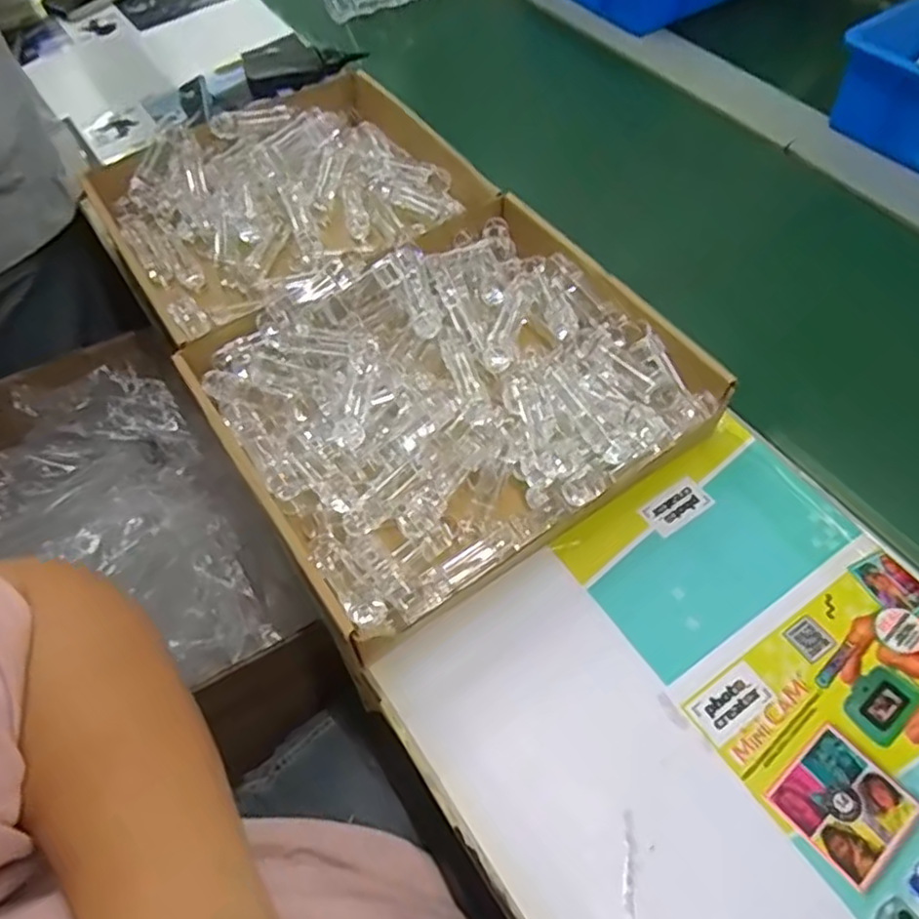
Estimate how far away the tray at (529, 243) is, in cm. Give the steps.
Opposite edges: (321, 611), (734, 374)
True size ~ 35.6 cm
Apparent size = sqrt((734 - 321)**2 + (611 - 374)**2) = 476 px
Focal length ~ 690 px
Depth = focal length * true size / apparent size = 690 * 35.6 / 476 = 51.6 cm
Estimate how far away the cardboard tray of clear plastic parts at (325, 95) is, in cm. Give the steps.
Opposite edges: (118, 267), (436, 131)
True size ~ 32.4 cm
Apparent size = sqrt((436 - 118)**2 + (267 - 131)**2) = 346 px
Depth = focal length * true size / apparent size = 690 * 32.4 / 346 = 64.6 cm
